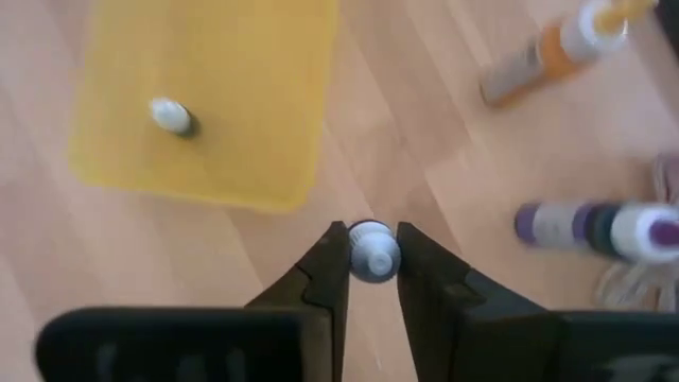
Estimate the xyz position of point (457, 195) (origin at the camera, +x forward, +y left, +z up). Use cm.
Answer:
(25.4, -8.7, -0.3)

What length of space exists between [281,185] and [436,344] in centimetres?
18.4

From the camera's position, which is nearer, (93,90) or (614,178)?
(93,90)

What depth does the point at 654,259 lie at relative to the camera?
0.169m

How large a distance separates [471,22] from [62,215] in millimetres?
324

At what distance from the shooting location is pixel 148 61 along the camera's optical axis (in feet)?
0.776

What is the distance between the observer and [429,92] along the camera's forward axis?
25.7cm

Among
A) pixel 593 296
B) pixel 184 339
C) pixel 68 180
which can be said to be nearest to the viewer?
pixel 184 339

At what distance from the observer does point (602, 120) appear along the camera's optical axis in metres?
0.267

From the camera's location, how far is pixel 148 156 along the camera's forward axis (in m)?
0.233

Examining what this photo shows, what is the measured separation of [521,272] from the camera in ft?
0.839

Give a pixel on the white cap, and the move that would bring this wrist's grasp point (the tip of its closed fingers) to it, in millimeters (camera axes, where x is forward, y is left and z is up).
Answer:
[372, 258], offset (-20, 2, 1)

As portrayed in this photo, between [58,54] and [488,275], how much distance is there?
0.340 metres

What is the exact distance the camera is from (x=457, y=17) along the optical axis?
262mm

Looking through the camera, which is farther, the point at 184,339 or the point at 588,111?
the point at 588,111

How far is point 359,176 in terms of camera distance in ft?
0.813

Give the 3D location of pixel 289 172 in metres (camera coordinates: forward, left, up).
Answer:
(0.243, 0.036, 0.014)

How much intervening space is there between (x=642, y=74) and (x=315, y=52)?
26.1 cm
